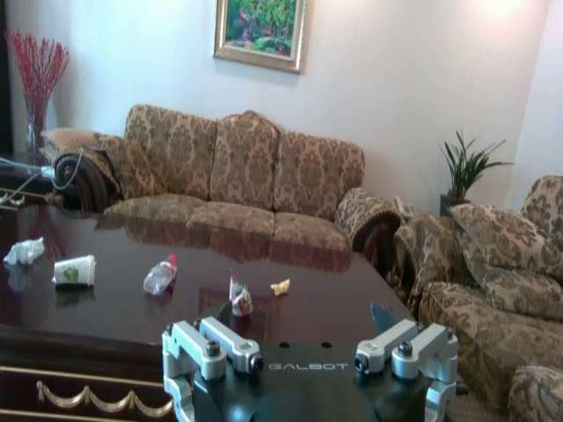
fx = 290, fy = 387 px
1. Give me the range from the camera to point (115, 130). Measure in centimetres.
258.4 centimetres
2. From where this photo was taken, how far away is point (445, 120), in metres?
2.690 metres
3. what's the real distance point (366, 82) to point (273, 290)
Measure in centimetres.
212.8 centimetres
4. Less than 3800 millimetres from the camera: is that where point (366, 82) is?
yes
